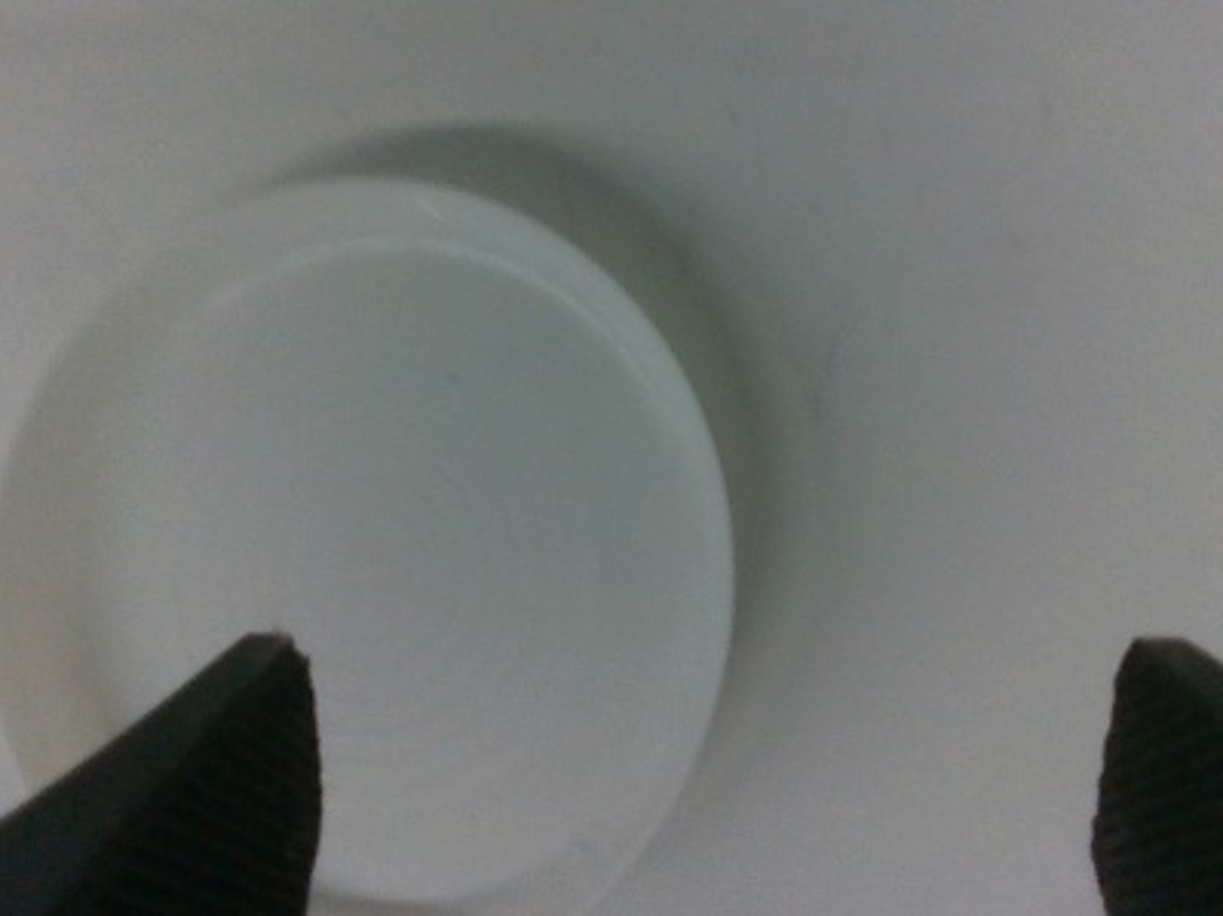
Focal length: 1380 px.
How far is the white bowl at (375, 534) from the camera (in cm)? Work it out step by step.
Real size ≈ 17.8 cm
Edge pixels: (43, 389), (716, 700)
Apparent size = √((716 − 43)² + (700 − 389)²) = 741 px
Distance = focal length × real size ÷ apparent size = 1380 × 17.8 ÷ 741 = 33.1 cm
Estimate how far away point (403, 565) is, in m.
0.323
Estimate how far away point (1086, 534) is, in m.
0.290
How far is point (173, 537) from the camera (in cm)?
34.0
